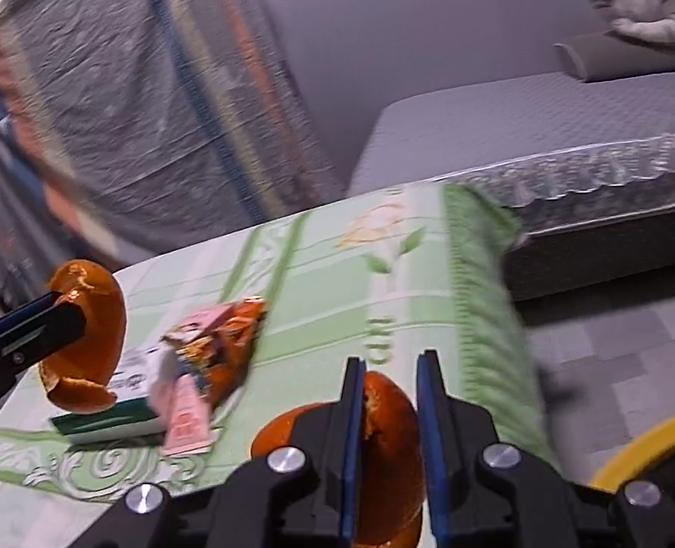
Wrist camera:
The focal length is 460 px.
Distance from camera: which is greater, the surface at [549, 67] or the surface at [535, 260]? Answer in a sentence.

Ranking the surface at [549, 67] and the surface at [535, 260] by depth, the farther comes out as the surface at [549, 67].

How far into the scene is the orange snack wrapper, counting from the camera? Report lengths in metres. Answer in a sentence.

Looking through the camera, the orange snack wrapper is about 0.447m away.

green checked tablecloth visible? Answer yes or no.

Yes

